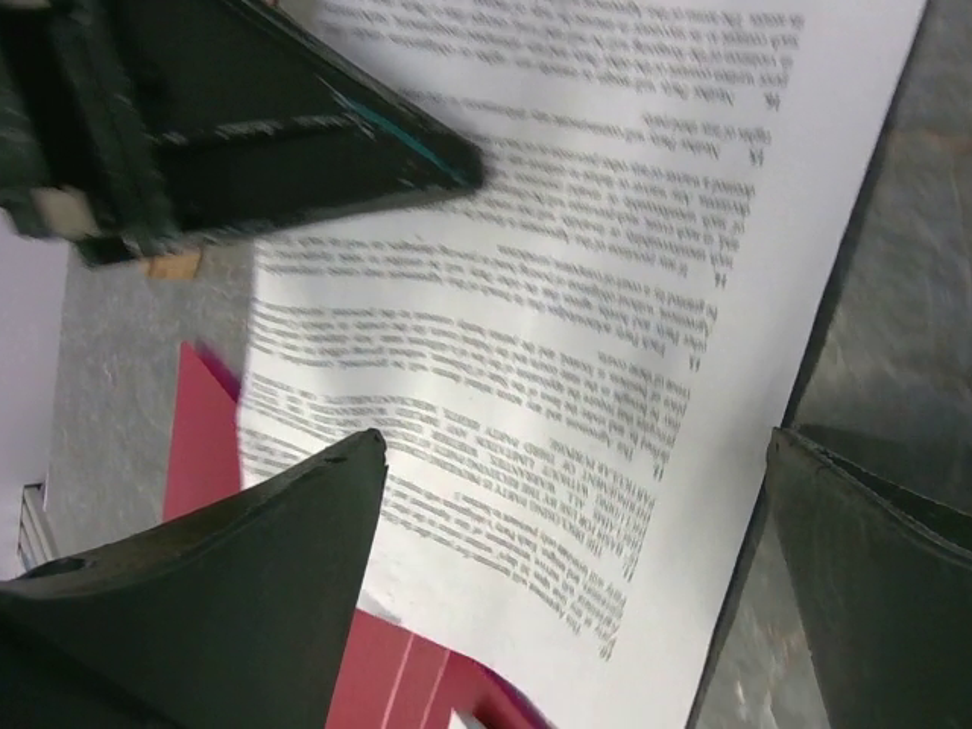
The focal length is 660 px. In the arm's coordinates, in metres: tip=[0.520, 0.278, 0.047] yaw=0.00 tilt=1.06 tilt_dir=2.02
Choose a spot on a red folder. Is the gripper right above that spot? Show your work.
Red folder: pixel (409, 682)
Going straight down, the gripper lands at: (652, 432)
Offset right in the picture ≈ -0.114 m
Offset up in the picture ≈ -0.102 m
Picture right, in the arm's axes = (cos(yaw), sin(yaw)) = (cos(0.00), sin(0.00)) = (1.000, 0.000)
Picture up, in the arm's axes = (-sin(yaw), cos(yaw)) = (0.000, 1.000)
Move = offset right × picture right + offset up × picture up = -0.114 × (1.000, 0.000) + (-0.102) × (0.000, 1.000) = (-0.114, -0.102) m
Target = tip + move = (0.520, 0.278) + (-0.114, -0.102) = (0.406, 0.176) m
Length of the move = √((-0.114)² + (-0.102)²) = 0.153 m
Lined up (within 0.02 m)? 0.153 ≥ 0.02, so no
